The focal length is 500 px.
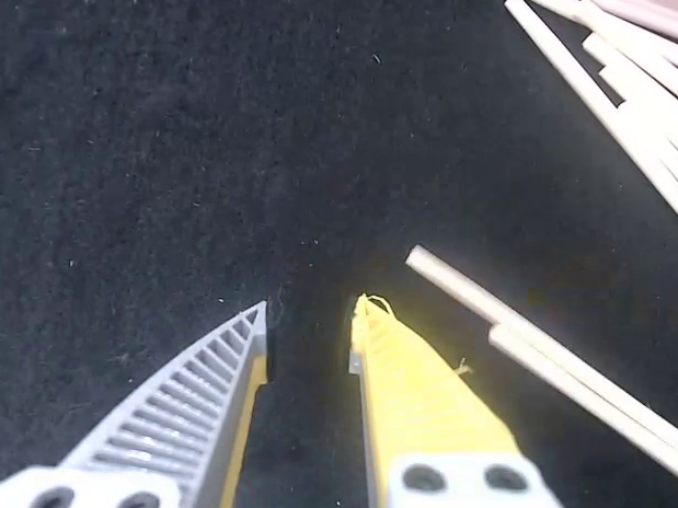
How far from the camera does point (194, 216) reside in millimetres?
151

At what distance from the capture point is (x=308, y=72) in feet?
0.513

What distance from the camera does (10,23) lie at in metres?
0.146

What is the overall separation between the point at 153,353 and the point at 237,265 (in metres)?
0.036

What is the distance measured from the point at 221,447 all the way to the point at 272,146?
94mm

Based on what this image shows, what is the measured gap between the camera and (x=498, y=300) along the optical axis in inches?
6.34

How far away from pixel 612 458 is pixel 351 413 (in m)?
0.086

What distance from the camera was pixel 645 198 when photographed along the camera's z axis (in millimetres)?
168

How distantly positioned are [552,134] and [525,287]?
0.051 metres

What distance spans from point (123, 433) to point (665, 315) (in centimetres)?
16.6

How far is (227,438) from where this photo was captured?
0.093 metres

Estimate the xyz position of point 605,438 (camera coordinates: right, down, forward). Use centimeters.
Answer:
(8.5, 5.9, 16.4)

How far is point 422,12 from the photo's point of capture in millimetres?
161

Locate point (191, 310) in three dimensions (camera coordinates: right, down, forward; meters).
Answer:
(-0.045, 0.017, 0.150)

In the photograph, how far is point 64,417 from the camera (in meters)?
0.145

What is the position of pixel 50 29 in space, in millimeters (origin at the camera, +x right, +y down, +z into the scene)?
(-87, -68, 148)

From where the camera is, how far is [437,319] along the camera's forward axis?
15.9 cm
